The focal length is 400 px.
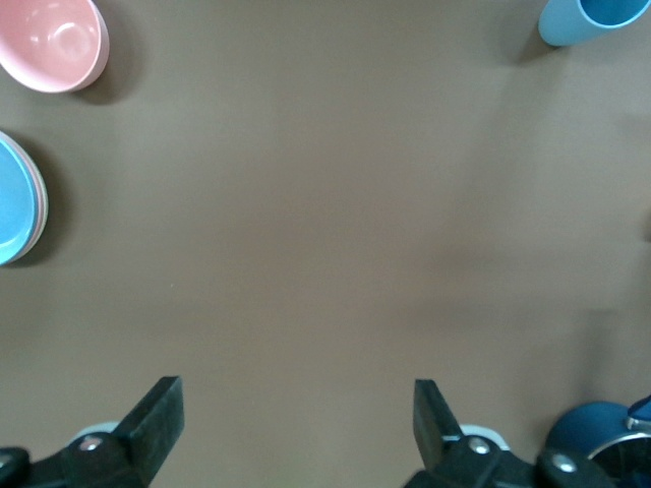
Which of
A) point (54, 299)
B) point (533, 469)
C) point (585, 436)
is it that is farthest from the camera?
point (54, 299)

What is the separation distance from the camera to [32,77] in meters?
0.493

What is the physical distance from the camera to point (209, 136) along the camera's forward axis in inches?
21.03

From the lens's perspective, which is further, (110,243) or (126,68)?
(110,243)

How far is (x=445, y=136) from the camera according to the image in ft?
1.719

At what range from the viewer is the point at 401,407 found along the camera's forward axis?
1.971ft

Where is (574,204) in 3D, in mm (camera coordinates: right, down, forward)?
(338, -56, 536)

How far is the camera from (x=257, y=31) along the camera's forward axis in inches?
19.96

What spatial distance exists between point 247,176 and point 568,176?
436 mm

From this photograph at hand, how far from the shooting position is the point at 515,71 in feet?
1.662

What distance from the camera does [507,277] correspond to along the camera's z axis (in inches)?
21.93

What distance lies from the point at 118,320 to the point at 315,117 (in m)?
0.418

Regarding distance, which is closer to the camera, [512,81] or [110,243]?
[512,81]

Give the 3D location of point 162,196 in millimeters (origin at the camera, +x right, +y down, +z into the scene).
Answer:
(-233, -69, 552)

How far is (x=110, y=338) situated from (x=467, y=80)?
2.068 feet

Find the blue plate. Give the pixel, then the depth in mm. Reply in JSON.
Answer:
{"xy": [13, 198], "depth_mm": 536}

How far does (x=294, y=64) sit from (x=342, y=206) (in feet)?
0.646

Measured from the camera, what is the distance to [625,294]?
0.558m
